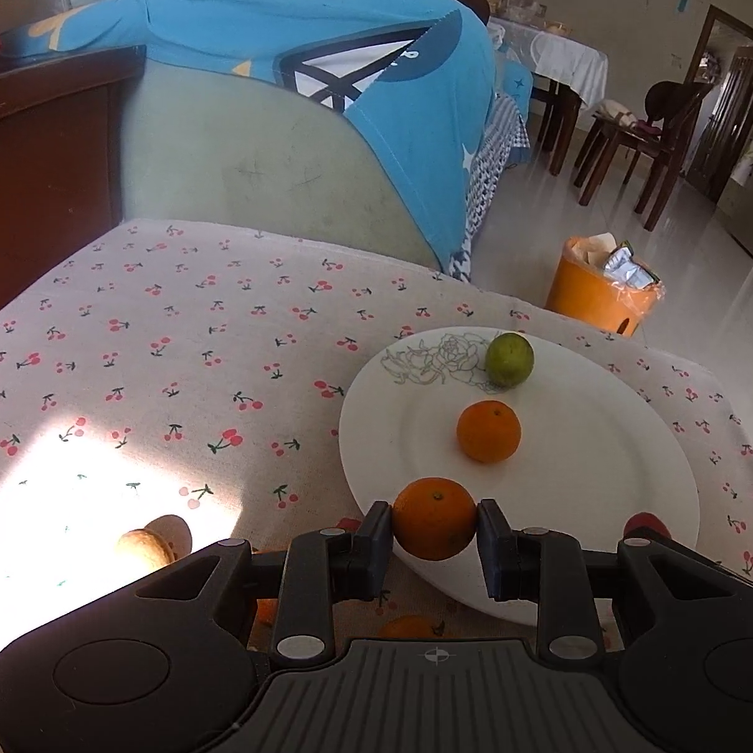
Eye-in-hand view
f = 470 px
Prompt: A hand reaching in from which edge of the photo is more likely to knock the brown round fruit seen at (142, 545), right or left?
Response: Left

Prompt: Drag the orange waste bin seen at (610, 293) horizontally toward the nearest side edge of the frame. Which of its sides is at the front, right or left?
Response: Right

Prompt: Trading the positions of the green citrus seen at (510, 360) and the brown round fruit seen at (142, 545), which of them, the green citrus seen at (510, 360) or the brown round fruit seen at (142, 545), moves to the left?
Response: The green citrus

